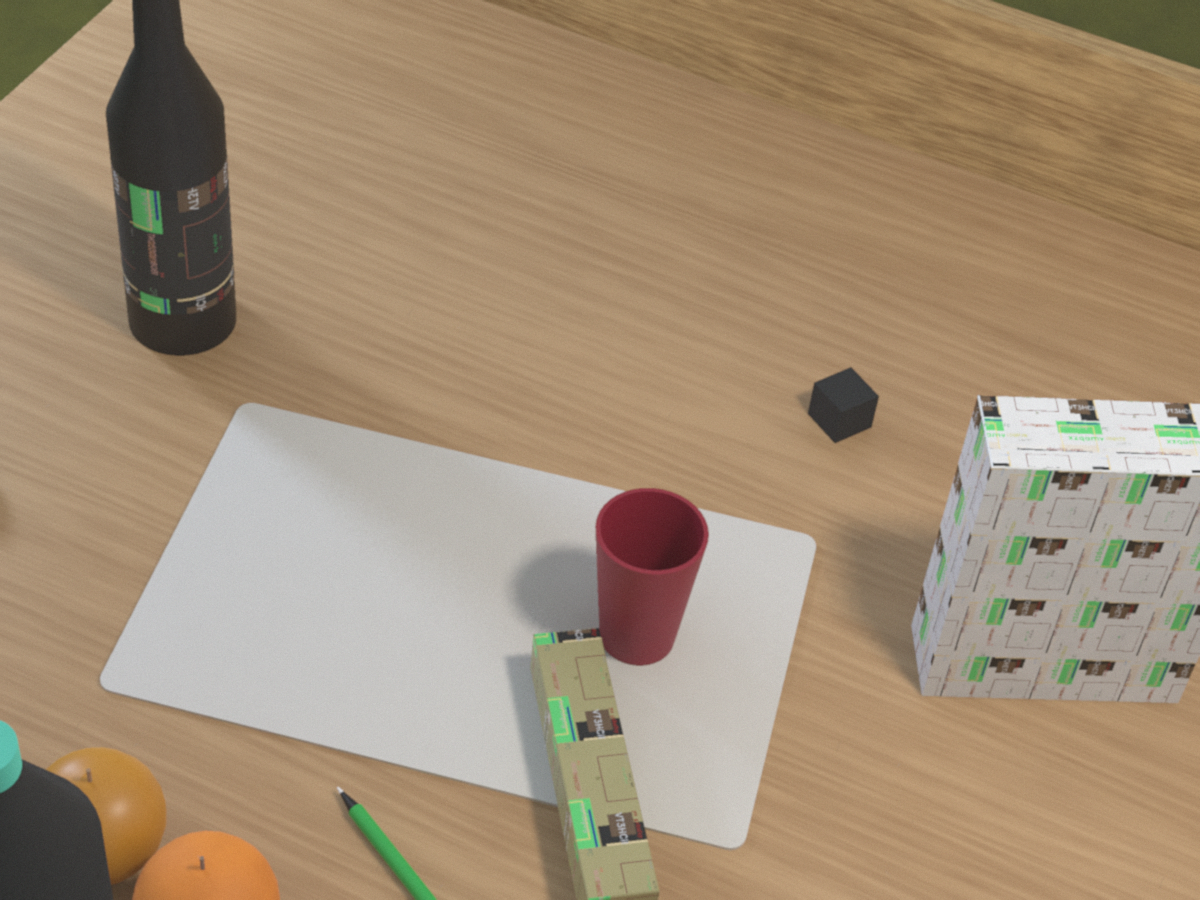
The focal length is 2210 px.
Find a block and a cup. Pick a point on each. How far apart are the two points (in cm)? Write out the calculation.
Block: pixel (843, 405), depth ≈ 151.5 cm
Cup: pixel (642, 595), depth ≈ 132.4 cm
Difference in the image plane ≈ 18.4 cm
Depth difference = 151.5 - 132.4 = 19.1 cm
Distance = √(difference in the image plane² + depth difference²) = √(18.4² + 19.1²) = 26.5 cm
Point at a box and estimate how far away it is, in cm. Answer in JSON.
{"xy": [1067, 555], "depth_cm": 129.2}
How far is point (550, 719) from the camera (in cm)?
131.0
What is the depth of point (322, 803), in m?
1.303
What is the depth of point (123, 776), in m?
1.224
